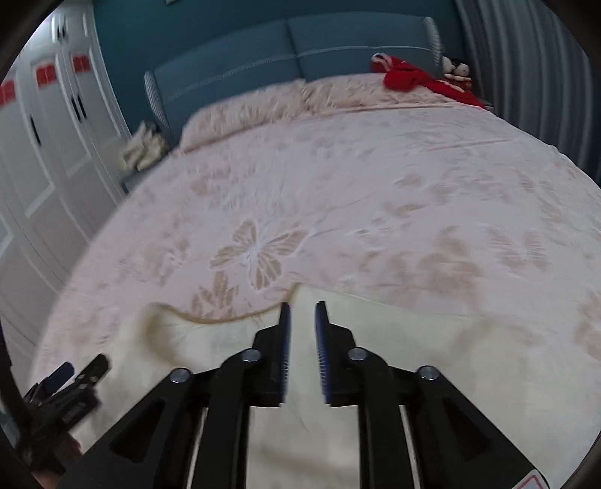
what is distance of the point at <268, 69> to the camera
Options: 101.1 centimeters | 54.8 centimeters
101.1 centimeters
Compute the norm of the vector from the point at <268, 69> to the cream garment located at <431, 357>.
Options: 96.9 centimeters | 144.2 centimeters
144.2 centimeters
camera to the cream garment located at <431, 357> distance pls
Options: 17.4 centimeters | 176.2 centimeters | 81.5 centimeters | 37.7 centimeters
17.4 centimeters
